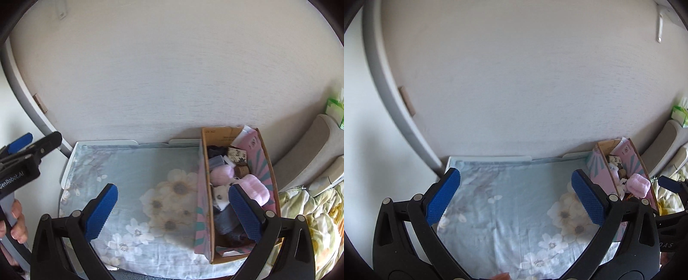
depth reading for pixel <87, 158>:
15.3 inches
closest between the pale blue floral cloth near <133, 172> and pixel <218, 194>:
pixel <218, 194>
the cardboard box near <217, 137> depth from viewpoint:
14.3 inches
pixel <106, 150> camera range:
16.2 inches
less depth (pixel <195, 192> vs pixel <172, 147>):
pixel <195, 192>
